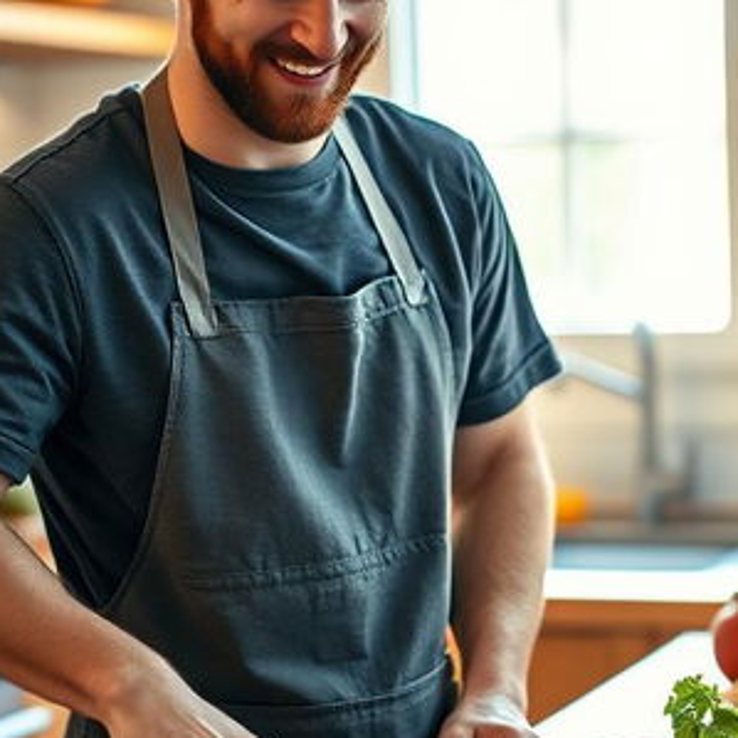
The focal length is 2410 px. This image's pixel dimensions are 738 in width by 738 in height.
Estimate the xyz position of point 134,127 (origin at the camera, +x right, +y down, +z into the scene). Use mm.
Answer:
(-203, -210, 2092)

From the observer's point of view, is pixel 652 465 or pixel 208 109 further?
pixel 652 465

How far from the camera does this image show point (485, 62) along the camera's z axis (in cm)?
433

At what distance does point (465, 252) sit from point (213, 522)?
43cm

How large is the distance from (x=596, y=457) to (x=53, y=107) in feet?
4.11

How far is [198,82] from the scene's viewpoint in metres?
2.07

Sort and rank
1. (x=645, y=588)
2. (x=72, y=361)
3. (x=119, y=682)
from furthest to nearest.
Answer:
(x=645, y=588) > (x=72, y=361) > (x=119, y=682)

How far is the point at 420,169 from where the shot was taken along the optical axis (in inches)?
89.8

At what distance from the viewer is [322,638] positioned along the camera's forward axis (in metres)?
2.07

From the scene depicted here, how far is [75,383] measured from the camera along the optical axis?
2.00 m

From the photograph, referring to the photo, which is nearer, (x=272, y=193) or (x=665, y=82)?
(x=272, y=193)

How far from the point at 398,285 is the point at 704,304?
6.81 ft

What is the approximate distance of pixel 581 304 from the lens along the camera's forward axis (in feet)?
14.1

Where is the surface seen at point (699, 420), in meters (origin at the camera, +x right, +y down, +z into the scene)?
(0.57, 0.09, 4.14)

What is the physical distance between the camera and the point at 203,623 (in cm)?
202

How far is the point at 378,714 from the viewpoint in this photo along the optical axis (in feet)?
6.92

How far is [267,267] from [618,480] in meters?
2.17

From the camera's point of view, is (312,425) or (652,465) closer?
(312,425)

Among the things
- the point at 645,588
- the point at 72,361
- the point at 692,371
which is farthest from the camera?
the point at 692,371

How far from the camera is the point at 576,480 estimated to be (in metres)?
4.23

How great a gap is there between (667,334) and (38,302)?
93.0 inches

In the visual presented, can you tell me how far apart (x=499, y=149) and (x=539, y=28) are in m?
0.23

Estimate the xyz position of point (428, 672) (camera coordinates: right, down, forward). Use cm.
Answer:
(5, 28, 218)
